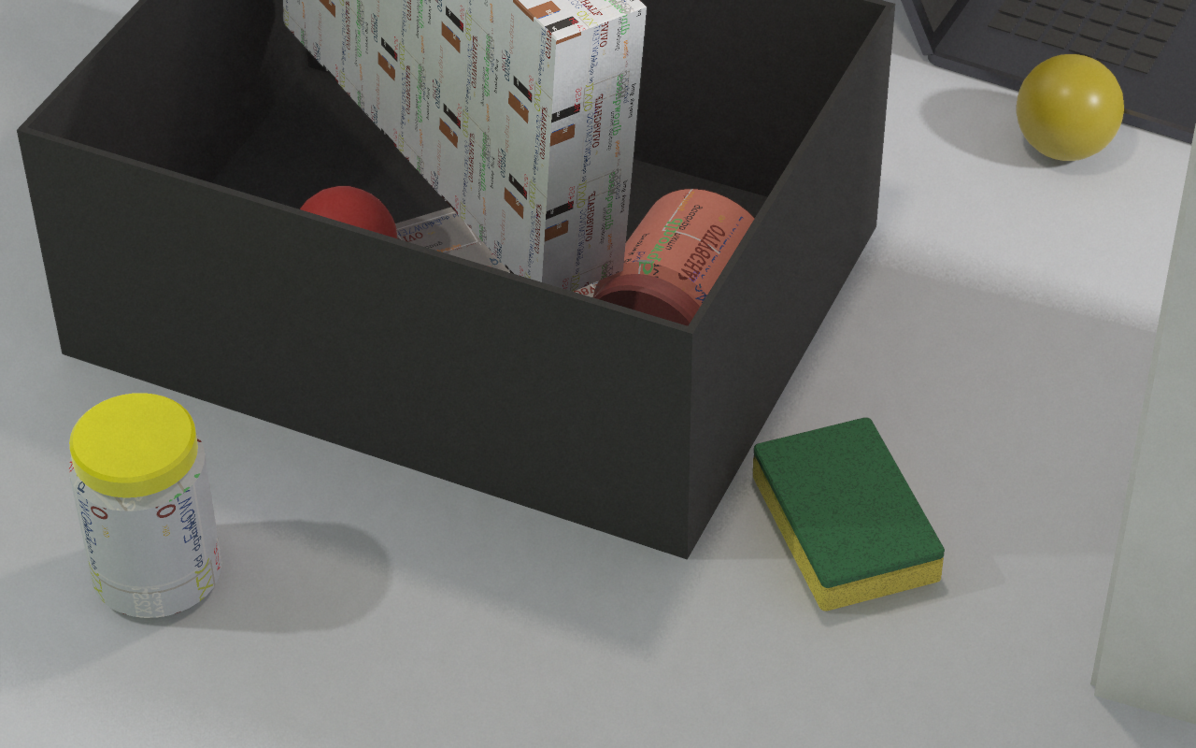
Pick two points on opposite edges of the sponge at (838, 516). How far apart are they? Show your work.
Real span ≈ 7.5 cm
Endpoints: (786, 544), (906, 482)
Span in the image = √((906 − 786)² + (544 − 482)²) = 135 px
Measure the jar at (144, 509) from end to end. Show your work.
Real span ≈ 12.1 cm
Endpoints: (125, 395), (162, 615)
Span in the image = √((162 − 125)² + (615 − 395)²) = 223 px
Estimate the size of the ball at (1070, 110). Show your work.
Real span ≈ 6.5 cm
Endpoints: (1070, 54), (1070, 160)
Span in the image = 160 − 54 = 106 px
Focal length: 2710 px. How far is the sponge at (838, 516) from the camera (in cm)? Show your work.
Distance = focal length × real span ÷ span in the image = 2710 × 7.5 ÷ 135 = 150.6 cm
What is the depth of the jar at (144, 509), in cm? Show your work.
Distance = focal length × real span ÷ span in the image = 2710 × 12.1 ÷ 223 = 147.0 cm
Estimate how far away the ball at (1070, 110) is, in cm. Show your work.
Distance = focal length × real span ÷ span in the image = 2710 × 6.5 ÷ 106 = 166.2 cm
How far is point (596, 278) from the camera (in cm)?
150.9
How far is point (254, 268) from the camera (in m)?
1.472
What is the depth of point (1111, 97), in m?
1.677
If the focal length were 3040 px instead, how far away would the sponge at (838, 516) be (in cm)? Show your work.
Distance = focal length × real span ÷ span in the image = 3040 × 7.5 ÷ 135 = 168.9 cm
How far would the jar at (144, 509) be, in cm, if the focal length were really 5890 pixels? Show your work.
Distance = focal length × real span ÷ span in the image = 5890 × 12.1 ÷ 223 = 319.6 cm
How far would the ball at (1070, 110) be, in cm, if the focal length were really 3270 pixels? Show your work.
Distance = focal length × real span ÷ span in the image = 3270 × 6.5 ÷ 106 = 200.5 cm
